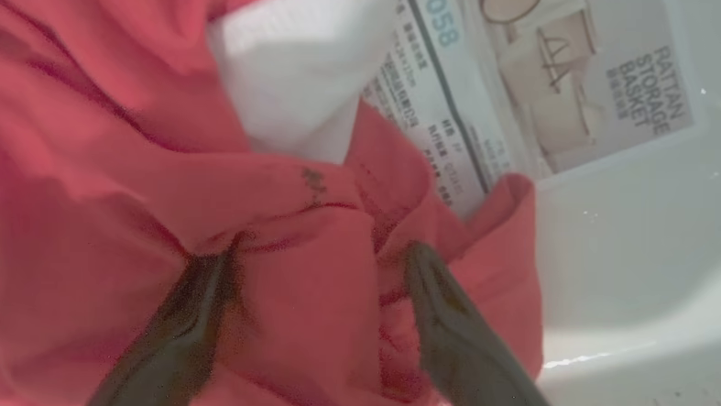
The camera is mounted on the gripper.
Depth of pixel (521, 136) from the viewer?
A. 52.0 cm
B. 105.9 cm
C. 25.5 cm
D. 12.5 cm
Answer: D
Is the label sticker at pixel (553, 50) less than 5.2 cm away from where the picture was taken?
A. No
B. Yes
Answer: A
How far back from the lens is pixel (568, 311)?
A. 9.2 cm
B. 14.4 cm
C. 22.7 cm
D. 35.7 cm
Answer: B
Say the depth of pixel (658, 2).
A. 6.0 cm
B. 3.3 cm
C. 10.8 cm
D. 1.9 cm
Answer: C
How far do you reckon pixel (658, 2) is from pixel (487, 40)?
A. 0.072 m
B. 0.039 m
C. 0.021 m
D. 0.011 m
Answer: B
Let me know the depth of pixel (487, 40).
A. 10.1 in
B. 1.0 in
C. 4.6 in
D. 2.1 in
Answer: C
